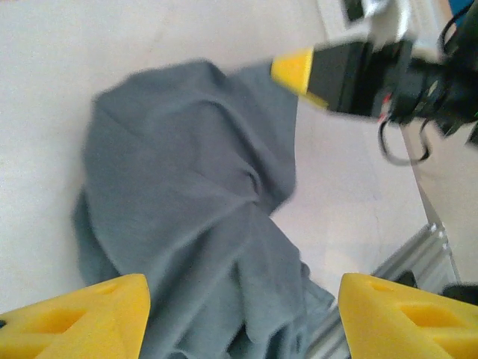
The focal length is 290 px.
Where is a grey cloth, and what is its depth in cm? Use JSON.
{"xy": [190, 164], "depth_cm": 21.2}
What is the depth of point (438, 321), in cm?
7.0
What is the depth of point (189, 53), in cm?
34.4
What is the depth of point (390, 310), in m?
0.067
